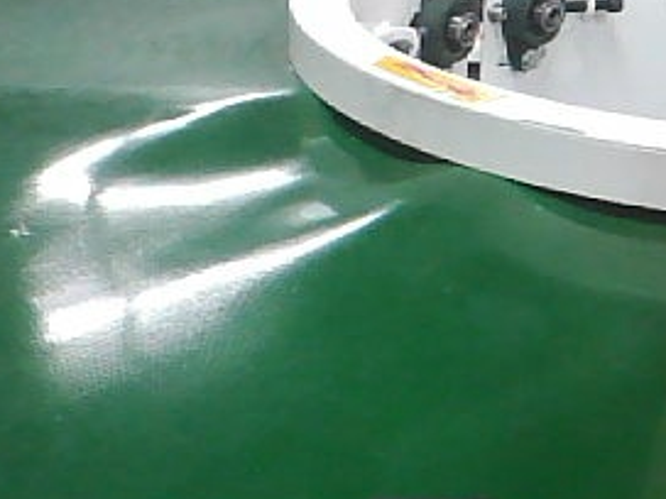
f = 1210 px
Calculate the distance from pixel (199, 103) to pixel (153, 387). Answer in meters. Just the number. 0.32
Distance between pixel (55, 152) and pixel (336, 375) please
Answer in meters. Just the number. 0.27
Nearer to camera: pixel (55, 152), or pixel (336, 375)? pixel (336, 375)
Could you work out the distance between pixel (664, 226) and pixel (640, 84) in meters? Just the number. 0.58
